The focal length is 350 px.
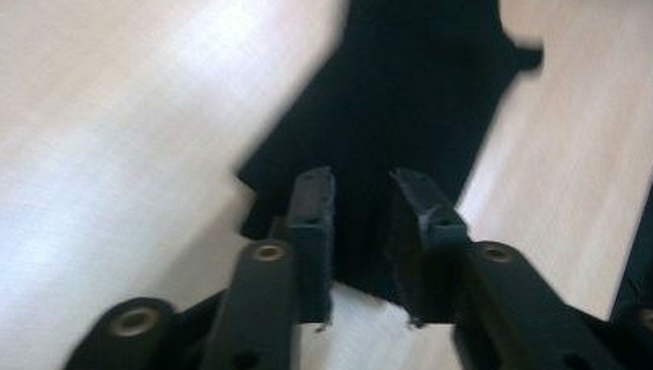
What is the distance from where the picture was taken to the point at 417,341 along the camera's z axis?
0.468ft

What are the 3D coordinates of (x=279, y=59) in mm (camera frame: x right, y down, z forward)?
(-22, -58, 163)

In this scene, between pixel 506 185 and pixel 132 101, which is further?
pixel 506 185

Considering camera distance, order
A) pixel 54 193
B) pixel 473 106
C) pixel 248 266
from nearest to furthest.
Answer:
pixel 248 266, pixel 54 193, pixel 473 106

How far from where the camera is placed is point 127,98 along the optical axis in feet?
0.471

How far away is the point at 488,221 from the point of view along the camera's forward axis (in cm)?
16.5

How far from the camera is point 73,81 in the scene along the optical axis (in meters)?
0.140

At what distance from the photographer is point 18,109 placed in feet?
0.438

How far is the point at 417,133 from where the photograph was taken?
0.494ft

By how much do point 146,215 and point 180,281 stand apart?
2.8cm

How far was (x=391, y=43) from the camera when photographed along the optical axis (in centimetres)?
16.6

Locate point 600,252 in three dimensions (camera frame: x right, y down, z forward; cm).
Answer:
(13.8, 3.4, 17.5)

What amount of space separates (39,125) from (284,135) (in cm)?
9.3

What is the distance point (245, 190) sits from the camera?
0.453ft

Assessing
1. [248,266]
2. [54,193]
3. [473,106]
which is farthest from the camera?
[473,106]

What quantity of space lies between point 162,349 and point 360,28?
6.40 inches

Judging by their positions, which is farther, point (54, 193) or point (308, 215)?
point (54, 193)

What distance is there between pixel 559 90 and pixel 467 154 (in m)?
0.084

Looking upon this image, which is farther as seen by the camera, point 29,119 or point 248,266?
point 29,119

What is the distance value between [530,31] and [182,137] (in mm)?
201

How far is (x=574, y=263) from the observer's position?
0.556 feet

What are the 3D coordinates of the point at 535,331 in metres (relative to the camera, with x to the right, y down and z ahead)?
(0.031, 0.022, 0.051)

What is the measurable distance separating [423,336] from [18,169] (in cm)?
16.7
